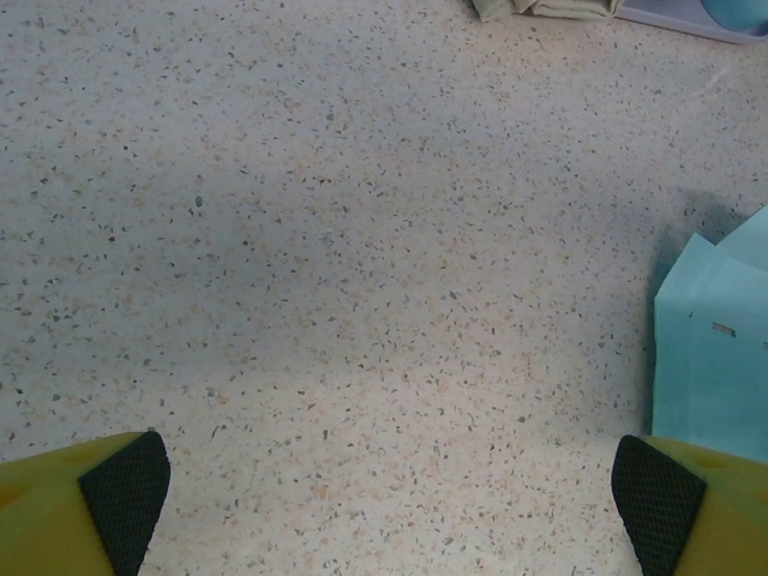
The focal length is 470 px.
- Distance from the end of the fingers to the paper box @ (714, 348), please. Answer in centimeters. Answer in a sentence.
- The paper box @ (714, 348) sits 29.5 centimeters from the gripper's fingertips.
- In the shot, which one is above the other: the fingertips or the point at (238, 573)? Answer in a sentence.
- In the shot, the fingertips are above the point at (238, 573).
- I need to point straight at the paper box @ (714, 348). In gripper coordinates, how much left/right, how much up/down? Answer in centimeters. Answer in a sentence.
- The in-plane displacement from the gripper axis to the paper box @ (714, 348) amounts to 20.9 centimeters to the right and 9.8 centimeters down.
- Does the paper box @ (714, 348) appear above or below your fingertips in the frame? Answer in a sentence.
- The paper box @ (714, 348) appears above the fingertips in the frame.
